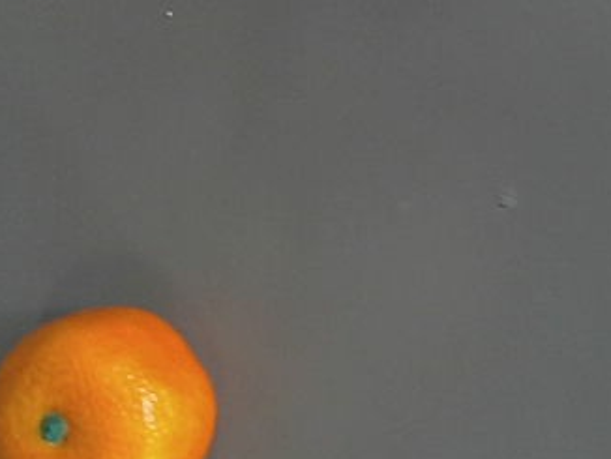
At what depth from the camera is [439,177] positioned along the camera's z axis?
29.8cm

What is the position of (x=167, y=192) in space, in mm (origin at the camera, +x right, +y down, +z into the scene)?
(-52, -14, 329)

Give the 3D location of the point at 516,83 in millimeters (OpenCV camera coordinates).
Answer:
(72, -50, 290)

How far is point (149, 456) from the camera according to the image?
28.0 cm

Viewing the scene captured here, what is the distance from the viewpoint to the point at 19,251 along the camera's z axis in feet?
1.14

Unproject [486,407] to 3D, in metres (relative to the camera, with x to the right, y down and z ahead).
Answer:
(0.062, 0.061, 0.295)

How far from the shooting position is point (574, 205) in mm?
285

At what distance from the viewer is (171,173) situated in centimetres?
32.9

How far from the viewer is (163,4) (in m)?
0.33

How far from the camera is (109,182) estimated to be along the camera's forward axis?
337 mm

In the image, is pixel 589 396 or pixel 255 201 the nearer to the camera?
pixel 589 396

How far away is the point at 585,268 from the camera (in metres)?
0.28

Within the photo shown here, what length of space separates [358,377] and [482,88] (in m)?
0.11

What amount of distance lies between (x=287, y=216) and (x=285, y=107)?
0.130ft

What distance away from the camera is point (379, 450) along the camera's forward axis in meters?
0.31

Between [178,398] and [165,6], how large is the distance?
14.6 cm

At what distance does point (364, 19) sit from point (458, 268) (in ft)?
0.31

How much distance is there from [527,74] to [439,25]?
35mm

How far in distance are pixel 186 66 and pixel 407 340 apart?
5.13 inches

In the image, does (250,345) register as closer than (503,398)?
No
